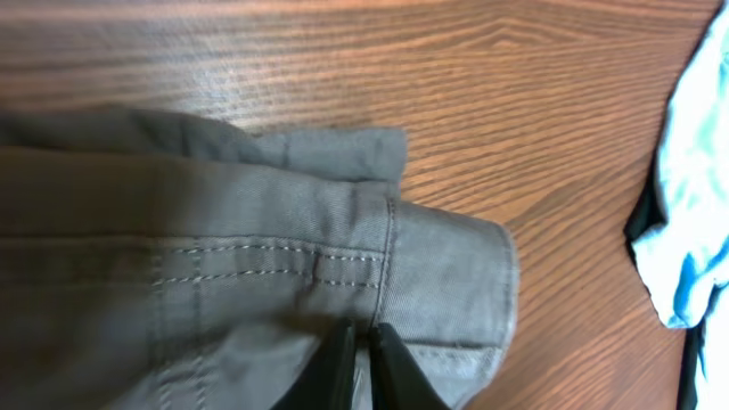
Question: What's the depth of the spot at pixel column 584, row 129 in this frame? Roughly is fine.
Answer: Roughly 22 centimeters from the viewpoint.

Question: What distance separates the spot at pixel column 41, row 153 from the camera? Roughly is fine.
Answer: That's 9 centimeters.

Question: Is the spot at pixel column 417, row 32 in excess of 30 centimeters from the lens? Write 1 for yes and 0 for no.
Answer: 0

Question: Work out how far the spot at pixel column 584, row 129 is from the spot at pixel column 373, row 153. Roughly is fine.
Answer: Straight line: 15 centimeters.

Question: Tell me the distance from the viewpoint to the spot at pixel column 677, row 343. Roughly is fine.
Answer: Roughly 35 centimeters from the viewpoint.

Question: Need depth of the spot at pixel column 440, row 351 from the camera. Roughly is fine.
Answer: Maybe 13 centimeters.

